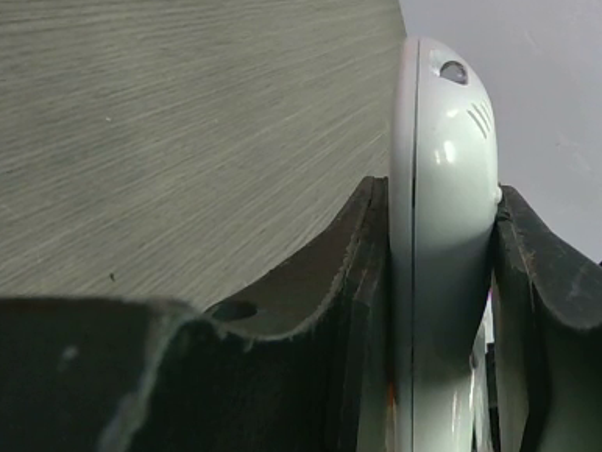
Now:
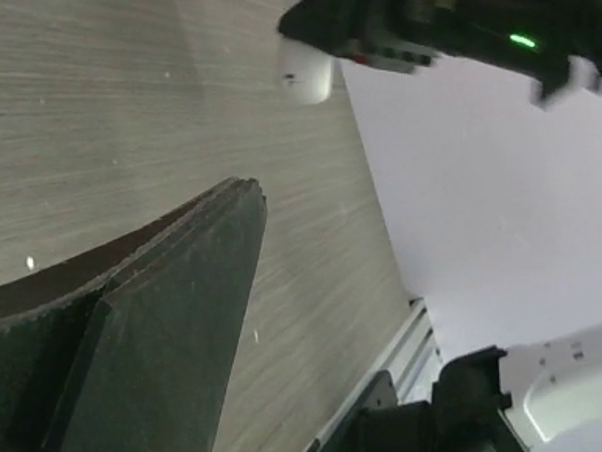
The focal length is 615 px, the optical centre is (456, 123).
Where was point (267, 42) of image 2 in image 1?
out of view
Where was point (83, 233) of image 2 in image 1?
[65, 236]
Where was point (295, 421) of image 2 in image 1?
hidden
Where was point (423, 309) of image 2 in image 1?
hidden
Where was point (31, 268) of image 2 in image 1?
out of view
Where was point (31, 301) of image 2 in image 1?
on the gripper
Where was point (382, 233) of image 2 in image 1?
hidden
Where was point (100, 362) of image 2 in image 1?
on the gripper
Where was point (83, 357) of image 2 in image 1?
on the gripper
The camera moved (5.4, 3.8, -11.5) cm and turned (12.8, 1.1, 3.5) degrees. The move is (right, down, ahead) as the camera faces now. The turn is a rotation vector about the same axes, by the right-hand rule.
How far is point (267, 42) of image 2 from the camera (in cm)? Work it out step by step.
Same point in image 1: out of view, so can't triangulate
Depth ≈ 59.0 cm
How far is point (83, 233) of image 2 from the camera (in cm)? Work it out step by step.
Same point in image 1: (65, 236)
Lens distortion: small
Corrected for the turn = (65, 236) rotated by (-12.8, -1.1, -3.5) degrees = (30, 416)
Shift in y = 416 - 233 = 183 px
Pixels from centre = 416 - 123 = 293 px
Depth = (focal length * move down - pixels from centre * move ahead) / shift = (615 * 3.8 - 293 * (-11.5)) / 183 = (2337 - (-3369.5)) / 183 = 5706.5 / 183 = 31.2 cm
